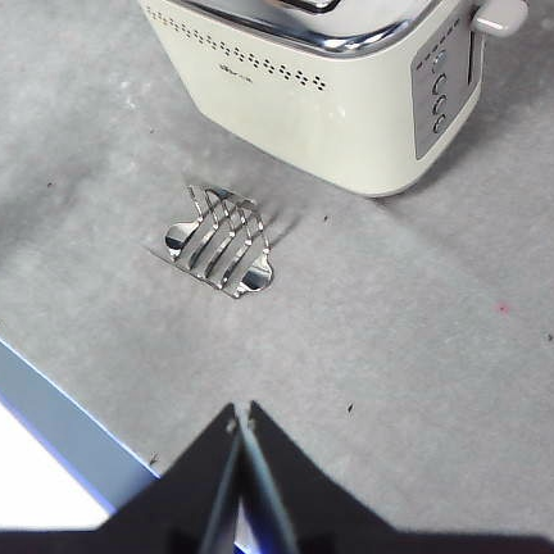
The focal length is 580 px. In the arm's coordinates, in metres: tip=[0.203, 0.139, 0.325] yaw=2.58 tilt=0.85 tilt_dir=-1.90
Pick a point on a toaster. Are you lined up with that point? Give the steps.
Toaster: pixel (353, 90)
Going straight down, the gripper lands at: (352, 541)
Error right in the picture ≈ 0.028 m
Error up in the picture ≈ 0.247 m
Picture right, in the arm's axes = (cos(yaw), sin(yaw)) = (cos(2.58), sin(2.58)) = (-0.846, 0.533)
Picture up, in the arm's axes = (-sin(yaw), cos(yaw)) = (-0.533, -0.846)
Move = error right * picture right + error up * picture up = 0.028 * (-0.846, 0.533) + 0.247 * (-0.533, -0.846) = (-0.155, -0.194) m
New position = tip + move = (0.203, 0.139) + (-0.155, -0.194) = (0.048, -0.055) m
Length of the move = sqrt((-0.155)^2 + (-0.194)^2) = 0.248 m
Lined up (within 0.02 m)? 0.248 >= 0.02, so no
